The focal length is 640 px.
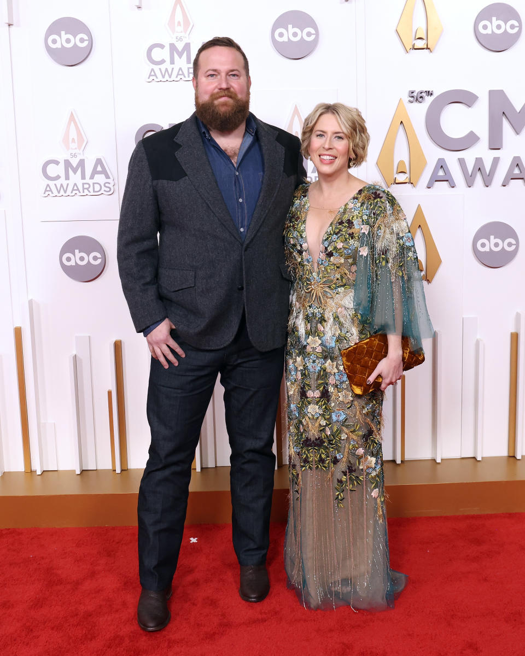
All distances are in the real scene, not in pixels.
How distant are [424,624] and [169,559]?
82cm

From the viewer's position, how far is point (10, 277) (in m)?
2.86

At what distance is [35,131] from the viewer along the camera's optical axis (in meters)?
2.75

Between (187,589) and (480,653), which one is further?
(187,589)

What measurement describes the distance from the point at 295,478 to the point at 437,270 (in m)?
1.25

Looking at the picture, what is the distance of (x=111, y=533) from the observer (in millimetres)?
2645

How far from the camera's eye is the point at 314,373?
204cm

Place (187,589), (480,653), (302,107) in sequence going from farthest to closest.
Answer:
(302,107)
(187,589)
(480,653)

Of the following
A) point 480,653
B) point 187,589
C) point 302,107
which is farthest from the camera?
point 302,107

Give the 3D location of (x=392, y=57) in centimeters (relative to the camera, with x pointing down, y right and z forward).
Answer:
(-115, 55, 274)

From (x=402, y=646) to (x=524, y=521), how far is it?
3.31 feet

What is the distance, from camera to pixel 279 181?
2061 millimetres

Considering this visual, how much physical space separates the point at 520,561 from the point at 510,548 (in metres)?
0.09

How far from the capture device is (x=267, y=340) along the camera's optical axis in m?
2.05

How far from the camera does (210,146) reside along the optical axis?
6.72ft

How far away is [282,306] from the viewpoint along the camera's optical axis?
82.5 inches

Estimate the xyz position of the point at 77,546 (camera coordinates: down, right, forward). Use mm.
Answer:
(861, -727, 2541)

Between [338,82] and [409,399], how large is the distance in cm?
144

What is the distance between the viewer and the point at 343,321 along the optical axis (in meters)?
1.99

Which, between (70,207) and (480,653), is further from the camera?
(70,207)

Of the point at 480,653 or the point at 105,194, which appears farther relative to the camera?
the point at 105,194

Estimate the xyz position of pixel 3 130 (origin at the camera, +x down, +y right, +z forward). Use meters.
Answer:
(-0.85, -1.11, 2.76)

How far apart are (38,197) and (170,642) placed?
188 cm
